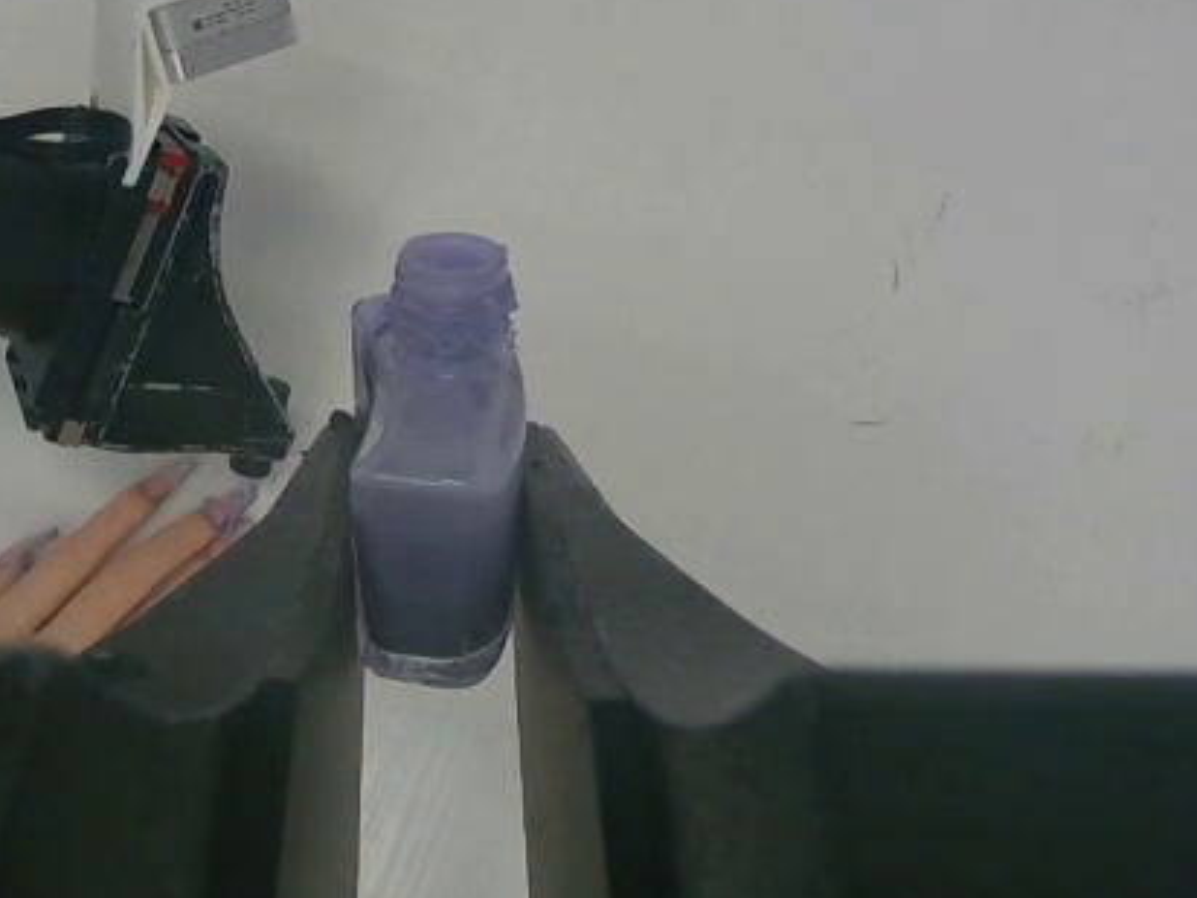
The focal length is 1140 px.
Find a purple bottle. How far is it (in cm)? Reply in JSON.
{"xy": [437, 472], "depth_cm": 11.8}
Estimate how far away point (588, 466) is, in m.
0.435
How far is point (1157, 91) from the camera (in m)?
0.509
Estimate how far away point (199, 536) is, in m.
0.415
